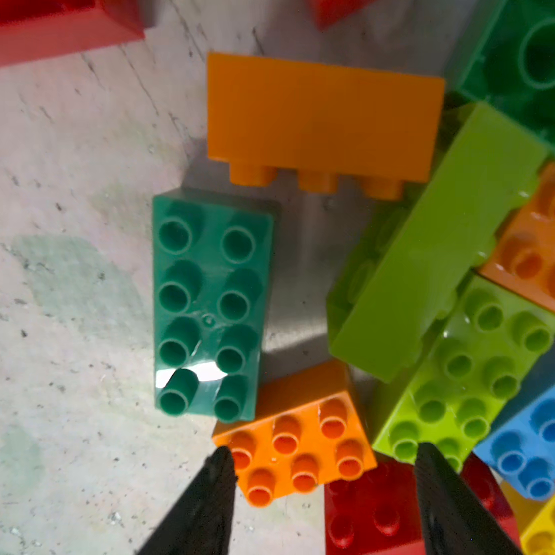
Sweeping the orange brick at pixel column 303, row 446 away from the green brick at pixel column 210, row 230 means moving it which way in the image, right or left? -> Right
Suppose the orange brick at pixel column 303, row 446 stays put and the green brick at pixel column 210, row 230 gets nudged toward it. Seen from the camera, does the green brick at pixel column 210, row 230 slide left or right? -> Right
